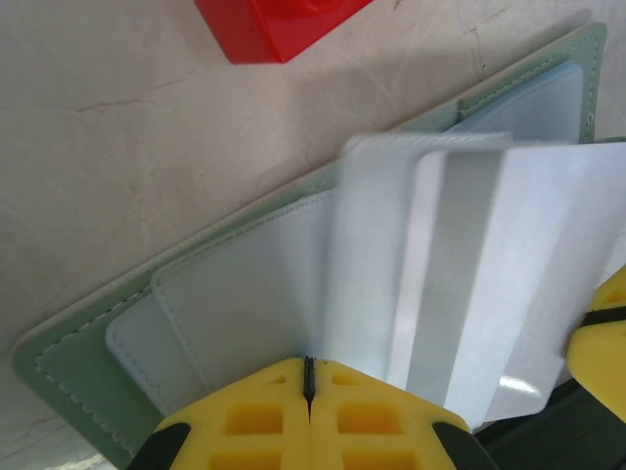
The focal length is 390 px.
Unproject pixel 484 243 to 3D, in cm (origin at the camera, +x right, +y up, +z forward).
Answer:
(4.0, -0.2, 8.5)

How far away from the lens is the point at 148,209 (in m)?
0.067

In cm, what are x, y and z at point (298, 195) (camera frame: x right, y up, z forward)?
(-0.2, 0.8, 8.0)

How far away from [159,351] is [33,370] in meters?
0.021

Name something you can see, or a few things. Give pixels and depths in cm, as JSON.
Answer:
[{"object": "white card", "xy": [509, 264], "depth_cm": 8.9}]

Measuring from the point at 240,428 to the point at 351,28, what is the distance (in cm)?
7.8

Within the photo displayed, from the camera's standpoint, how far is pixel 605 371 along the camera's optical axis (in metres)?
0.098

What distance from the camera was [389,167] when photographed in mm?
77

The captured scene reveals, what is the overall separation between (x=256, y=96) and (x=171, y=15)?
18 mm

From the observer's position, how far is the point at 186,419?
6.3cm

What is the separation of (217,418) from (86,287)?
0.105 ft

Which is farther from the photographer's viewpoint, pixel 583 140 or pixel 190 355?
pixel 583 140

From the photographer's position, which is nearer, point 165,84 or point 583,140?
point 165,84

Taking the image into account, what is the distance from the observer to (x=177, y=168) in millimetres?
67

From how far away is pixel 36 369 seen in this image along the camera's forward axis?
6.6 centimetres

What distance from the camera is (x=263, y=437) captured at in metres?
0.058

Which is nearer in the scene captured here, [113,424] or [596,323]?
[113,424]

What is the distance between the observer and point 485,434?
0.570ft
